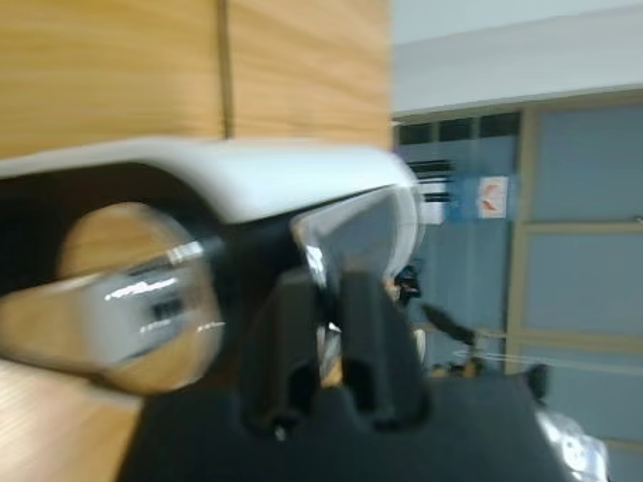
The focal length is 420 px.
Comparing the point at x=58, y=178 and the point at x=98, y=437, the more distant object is the point at x=98, y=437.
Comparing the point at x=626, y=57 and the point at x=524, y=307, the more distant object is the point at x=524, y=307.
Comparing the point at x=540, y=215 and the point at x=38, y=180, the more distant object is the point at x=540, y=215.
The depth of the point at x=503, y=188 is 2.59 meters.
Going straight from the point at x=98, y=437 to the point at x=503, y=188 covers 2.66 meters.
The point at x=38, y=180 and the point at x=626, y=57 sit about 2.32 meters from each other.
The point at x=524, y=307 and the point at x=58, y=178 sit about 2.90 meters from each other.
